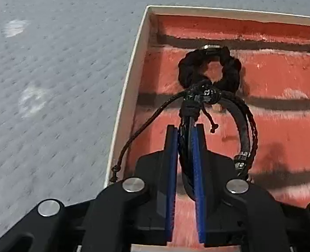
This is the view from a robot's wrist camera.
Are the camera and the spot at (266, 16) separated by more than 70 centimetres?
No
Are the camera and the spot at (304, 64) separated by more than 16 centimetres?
Yes
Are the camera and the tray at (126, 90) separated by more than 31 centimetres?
No
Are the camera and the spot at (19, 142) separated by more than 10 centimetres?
Yes
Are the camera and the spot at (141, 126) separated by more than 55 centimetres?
No
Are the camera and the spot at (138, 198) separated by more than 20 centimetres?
No
